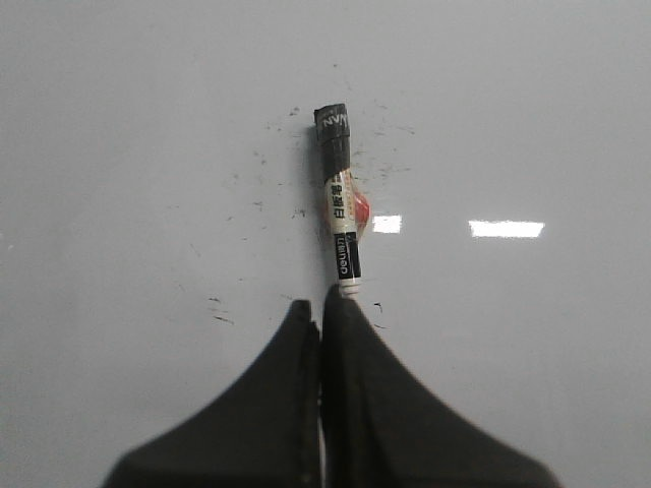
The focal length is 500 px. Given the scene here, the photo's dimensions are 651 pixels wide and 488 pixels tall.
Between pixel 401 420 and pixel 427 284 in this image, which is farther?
pixel 427 284

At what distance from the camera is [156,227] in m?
0.33

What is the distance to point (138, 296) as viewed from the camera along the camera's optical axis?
325 mm

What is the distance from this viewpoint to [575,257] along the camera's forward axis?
318mm

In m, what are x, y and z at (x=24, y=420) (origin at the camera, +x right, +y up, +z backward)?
(-0.192, -0.127, -0.320)

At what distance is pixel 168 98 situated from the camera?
1.105 ft

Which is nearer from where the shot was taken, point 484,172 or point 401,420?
point 401,420

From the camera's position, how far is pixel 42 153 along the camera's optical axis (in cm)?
33.4

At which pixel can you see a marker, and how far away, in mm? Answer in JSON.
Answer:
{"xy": [344, 219], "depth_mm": 303}

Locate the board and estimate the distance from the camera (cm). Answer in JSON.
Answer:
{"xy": [123, 122], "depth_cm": 33.6}

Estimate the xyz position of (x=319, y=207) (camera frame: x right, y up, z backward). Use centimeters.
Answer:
(-0.4, 0.9, -32.8)

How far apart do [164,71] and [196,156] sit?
0.06 meters

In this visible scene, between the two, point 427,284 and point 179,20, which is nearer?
point 427,284

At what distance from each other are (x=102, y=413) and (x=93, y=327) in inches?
2.13

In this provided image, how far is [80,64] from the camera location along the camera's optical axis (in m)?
0.34

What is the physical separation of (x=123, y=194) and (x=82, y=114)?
62 millimetres

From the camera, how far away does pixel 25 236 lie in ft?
1.08

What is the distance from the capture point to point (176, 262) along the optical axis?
1.071 feet

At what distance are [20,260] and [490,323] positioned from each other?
1.002 ft
